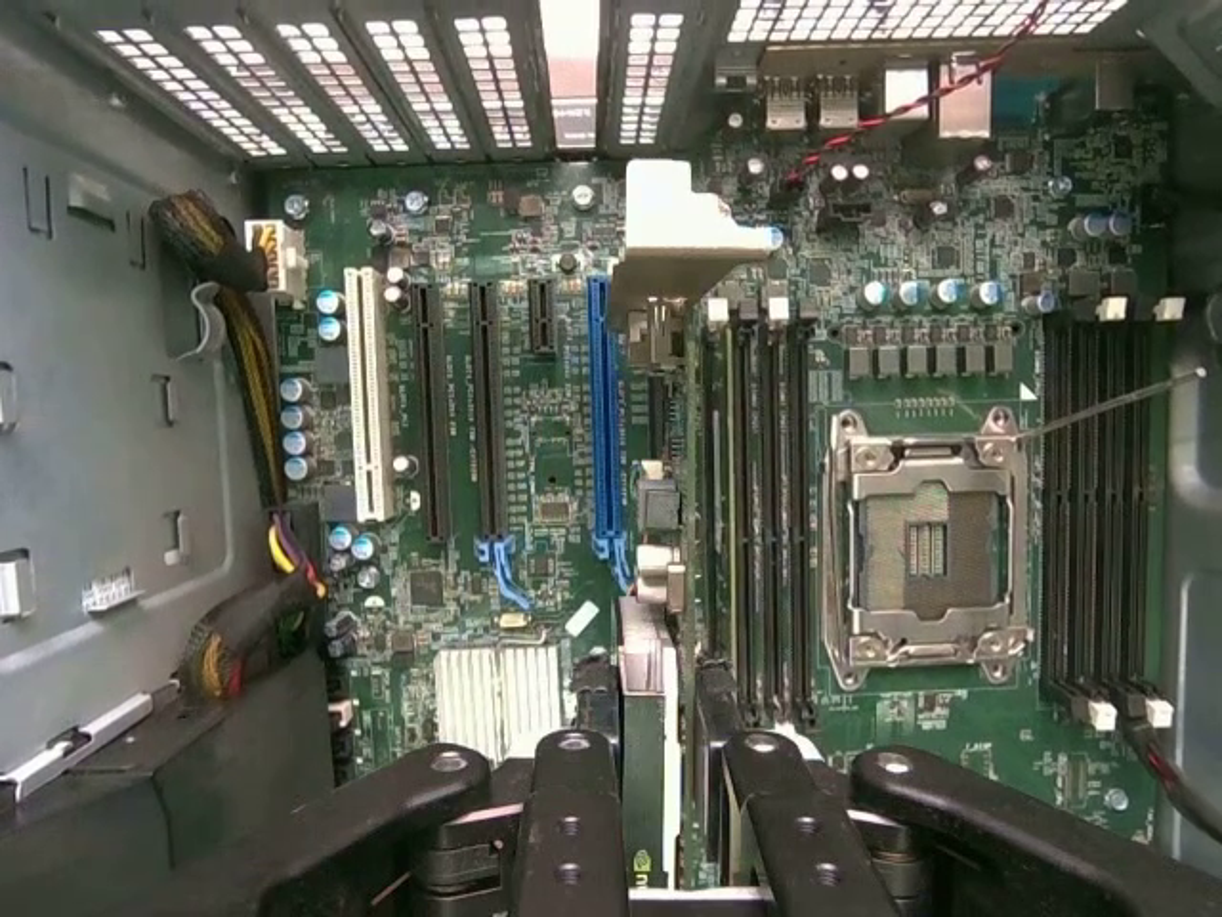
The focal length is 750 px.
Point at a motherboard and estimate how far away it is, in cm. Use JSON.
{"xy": [909, 572], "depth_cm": 27.3}
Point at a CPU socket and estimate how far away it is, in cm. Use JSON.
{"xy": [923, 511], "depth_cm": 27.1}
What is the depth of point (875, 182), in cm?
26.5
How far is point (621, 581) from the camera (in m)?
0.267
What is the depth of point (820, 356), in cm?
26.9
